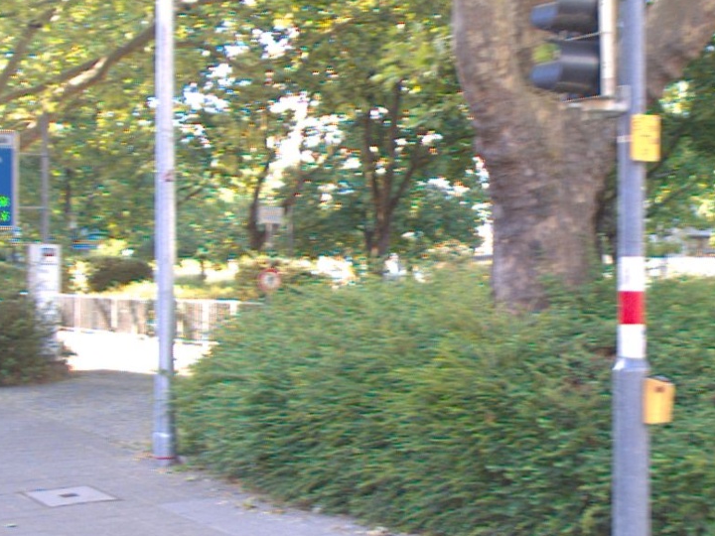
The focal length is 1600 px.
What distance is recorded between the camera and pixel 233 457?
12039 millimetres

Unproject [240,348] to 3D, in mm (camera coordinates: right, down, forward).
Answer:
(-936, 623, 13019)

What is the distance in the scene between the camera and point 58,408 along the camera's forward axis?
63.3ft

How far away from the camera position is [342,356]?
11.0 meters

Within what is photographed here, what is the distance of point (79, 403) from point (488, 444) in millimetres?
11771

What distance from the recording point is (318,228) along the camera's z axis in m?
62.8

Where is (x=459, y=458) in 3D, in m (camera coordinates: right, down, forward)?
(0.60, 1.06, 9.33)

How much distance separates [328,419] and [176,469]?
288 centimetres

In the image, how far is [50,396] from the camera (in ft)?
70.3

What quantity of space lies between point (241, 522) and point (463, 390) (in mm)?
2149

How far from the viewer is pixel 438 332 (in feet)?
32.8

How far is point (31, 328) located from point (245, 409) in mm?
12711

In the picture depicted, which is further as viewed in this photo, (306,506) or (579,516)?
(306,506)

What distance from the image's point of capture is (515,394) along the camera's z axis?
9.10 meters

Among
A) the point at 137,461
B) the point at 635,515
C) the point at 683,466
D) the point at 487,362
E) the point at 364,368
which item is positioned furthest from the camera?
the point at 137,461

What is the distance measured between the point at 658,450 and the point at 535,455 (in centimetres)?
175

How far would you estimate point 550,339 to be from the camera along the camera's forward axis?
371 inches

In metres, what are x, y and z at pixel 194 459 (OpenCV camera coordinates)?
(-1.38, 1.55, 13.68)

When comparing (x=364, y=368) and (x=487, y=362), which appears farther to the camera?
(x=364, y=368)

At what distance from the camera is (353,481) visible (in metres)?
10.6

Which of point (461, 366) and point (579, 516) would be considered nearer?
point (579, 516)

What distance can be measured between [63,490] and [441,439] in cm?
418

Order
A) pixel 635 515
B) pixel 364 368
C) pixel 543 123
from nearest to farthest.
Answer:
pixel 635 515, pixel 543 123, pixel 364 368
